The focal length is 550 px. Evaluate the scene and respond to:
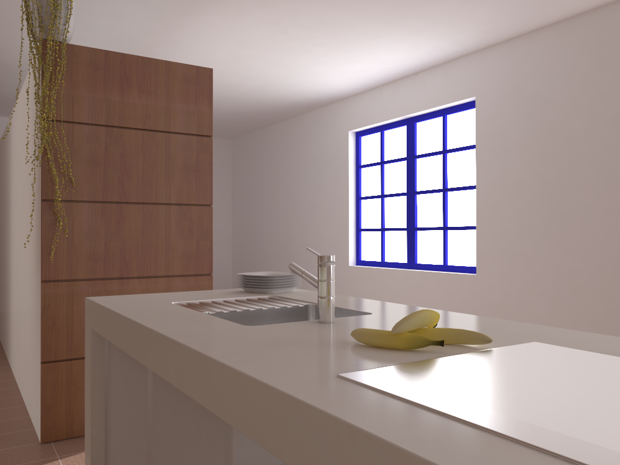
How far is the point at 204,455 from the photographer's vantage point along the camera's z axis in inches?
45.3

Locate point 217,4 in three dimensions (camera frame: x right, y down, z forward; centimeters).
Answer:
(-59, -145, 351)

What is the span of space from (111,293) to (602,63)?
130 inches

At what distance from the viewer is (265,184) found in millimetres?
7478

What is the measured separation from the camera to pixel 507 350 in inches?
40.3

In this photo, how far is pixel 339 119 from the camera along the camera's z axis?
19.7 feet

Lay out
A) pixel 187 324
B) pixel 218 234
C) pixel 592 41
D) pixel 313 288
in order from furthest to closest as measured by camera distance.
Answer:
pixel 218 234 > pixel 313 288 > pixel 592 41 > pixel 187 324

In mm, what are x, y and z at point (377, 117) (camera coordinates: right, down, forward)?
(666, -1145, 5467)

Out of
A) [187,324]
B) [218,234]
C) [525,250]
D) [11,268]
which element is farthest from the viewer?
[218,234]

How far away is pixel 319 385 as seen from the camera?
0.81m

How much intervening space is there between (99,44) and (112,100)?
5.34 feet

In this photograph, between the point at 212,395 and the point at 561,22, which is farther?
the point at 561,22

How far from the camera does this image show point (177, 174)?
10.1 feet

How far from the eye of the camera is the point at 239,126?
7.38 meters

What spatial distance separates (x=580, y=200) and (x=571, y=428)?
3435 millimetres

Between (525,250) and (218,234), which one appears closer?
(525,250)

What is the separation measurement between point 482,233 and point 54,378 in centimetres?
317

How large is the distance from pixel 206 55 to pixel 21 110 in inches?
59.1

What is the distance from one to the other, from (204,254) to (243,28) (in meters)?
1.75

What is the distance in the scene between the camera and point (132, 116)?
117 inches

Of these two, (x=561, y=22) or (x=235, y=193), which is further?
(x=235, y=193)

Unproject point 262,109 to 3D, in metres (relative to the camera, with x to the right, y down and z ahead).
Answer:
(-0.55, -1.43, 6.41)

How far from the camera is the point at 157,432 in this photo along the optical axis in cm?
143
